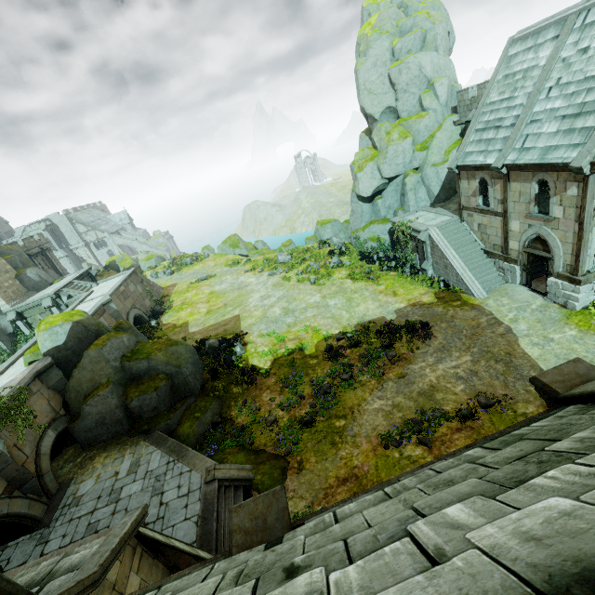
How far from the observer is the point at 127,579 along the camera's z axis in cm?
686

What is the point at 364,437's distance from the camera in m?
13.4

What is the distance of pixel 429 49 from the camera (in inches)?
976

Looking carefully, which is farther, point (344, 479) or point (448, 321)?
point (448, 321)

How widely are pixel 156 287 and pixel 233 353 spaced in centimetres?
2285

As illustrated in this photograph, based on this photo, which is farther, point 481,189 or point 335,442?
point 481,189

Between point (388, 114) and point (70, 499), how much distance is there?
117ft

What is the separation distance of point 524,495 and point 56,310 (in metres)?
36.7

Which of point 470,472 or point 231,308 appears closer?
point 470,472

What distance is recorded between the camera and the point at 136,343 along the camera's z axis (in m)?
18.9

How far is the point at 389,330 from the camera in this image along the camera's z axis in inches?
737

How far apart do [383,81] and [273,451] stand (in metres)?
30.8

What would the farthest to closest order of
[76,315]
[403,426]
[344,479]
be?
[76,315] > [403,426] > [344,479]

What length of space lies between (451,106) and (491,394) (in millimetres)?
24534

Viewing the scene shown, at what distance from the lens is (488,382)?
1398 centimetres

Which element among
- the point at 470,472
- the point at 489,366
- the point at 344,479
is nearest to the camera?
the point at 470,472

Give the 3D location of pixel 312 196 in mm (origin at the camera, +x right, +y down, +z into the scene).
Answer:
(3851, -25324, 74688)

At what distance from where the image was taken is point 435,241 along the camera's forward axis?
70.3ft

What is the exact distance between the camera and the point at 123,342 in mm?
17969

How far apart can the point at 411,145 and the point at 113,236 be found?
66982 mm

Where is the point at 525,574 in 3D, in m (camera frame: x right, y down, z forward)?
(1.11, 1.34, 1.44)

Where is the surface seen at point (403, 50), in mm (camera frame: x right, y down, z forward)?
(8900, -20820, 25094)

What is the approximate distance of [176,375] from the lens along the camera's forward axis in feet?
58.5
